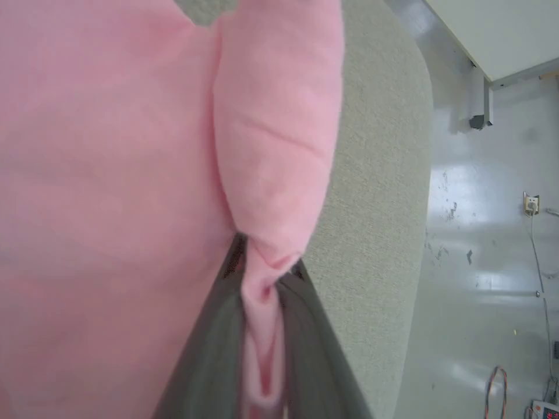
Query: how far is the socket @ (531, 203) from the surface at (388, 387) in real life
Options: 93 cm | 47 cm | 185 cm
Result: 185 cm
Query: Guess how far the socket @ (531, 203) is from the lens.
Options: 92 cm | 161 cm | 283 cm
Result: 161 cm
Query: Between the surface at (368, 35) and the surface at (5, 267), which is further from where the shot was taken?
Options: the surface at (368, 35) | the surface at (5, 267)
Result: the surface at (368, 35)
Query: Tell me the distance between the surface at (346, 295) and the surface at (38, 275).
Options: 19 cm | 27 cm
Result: 19 cm
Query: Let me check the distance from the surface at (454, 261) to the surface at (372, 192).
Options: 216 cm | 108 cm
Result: 108 cm
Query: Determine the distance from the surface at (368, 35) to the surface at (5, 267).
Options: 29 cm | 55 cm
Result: 29 cm
